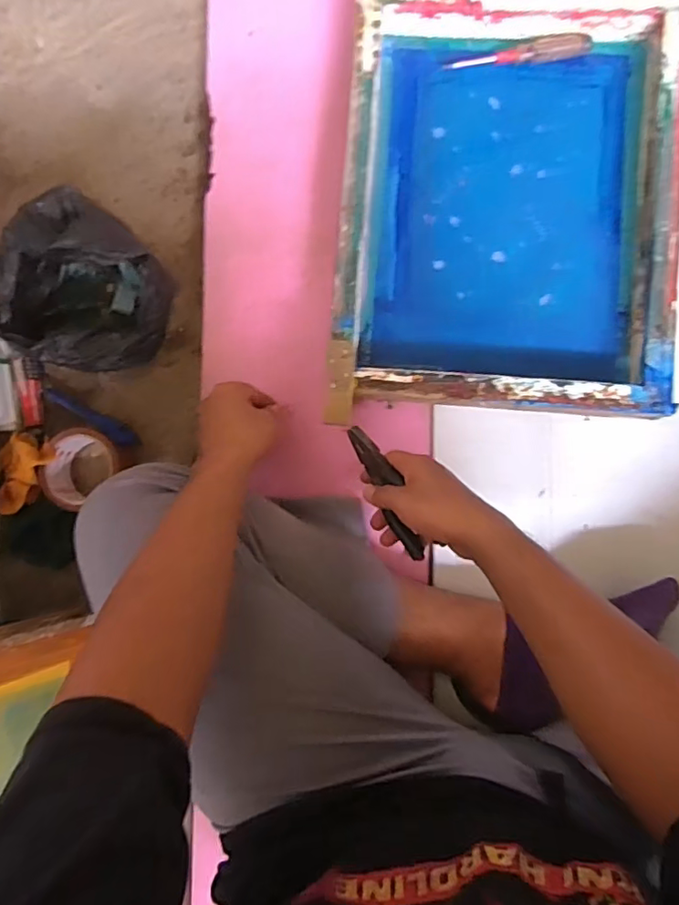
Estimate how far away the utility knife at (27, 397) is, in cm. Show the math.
Opposite edges: (24, 357), (33, 429)
Physical size across the view ≈ 9.1 cm
Apparent size = √((33 − 24)² + (429 − 357)²) = 73 px
Focal length ≈ 550 px
Distance from the camera = focal length × physical size ÷ apparent size = 550 × 9.1 ÷ 73 = 68.6 cm
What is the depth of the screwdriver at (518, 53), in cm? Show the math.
Opposite edges: (446, 64), (592, 44)
Physical size across the view ≈ 16.9 cm
Apparent size = √((592 − 446)² + (64 − 44)²) = 147 px
Distance from the camera = focal length × physical size ÷ apparent size = 550 × 16.9 ÷ 147 = 63.2 cm
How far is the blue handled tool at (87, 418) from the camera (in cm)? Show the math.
Opposite edges: (47, 387), (138, 445)
Physical size across the view ≈ 13.9 cm
Apparent size = √((138 − 47)² + (445 − 387)²) = 108 px
Distance from the camera = focal length × physical size ÷ apparent size = 550 × 13.9 ÷ 108 = 70.8 cm
